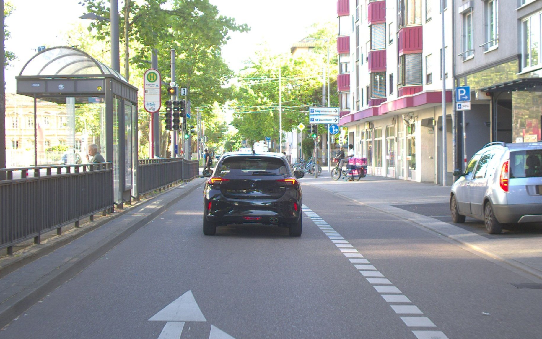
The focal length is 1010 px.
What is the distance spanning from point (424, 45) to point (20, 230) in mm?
37142

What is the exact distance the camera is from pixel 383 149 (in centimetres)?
6269

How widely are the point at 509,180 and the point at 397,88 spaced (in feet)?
130

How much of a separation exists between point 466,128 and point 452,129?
20.2 inches

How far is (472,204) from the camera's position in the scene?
19569mm

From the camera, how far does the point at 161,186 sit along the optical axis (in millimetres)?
27017

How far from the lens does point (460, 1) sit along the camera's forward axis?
4044 centimetres

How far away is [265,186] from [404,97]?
3104 centimetres

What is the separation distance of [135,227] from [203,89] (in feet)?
122

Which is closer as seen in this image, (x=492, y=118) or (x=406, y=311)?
(x=406, y=311)

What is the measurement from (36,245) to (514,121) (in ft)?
88.0

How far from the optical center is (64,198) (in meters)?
14.0

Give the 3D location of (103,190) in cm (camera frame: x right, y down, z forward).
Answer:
(-286, 35, 1730)

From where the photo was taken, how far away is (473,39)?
3840 centimetres

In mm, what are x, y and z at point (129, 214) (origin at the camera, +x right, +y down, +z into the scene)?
(-2696, 849, 19227)

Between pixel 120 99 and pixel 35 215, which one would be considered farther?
pixel 120 99

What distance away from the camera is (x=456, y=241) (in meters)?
16.6

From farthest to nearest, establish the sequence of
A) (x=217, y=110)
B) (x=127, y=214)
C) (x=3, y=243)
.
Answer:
1. (x=217, y=110)
2. (x=127, y=214)
3. (x=3, y=243)

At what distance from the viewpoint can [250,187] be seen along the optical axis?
53.8 feet

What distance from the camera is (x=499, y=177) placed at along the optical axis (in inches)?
690

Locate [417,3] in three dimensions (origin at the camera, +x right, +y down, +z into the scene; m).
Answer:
(6.82, -7.69, 47.04)

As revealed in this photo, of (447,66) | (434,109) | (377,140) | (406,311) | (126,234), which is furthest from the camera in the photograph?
(377,140)

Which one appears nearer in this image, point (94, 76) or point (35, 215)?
point (35, 215)
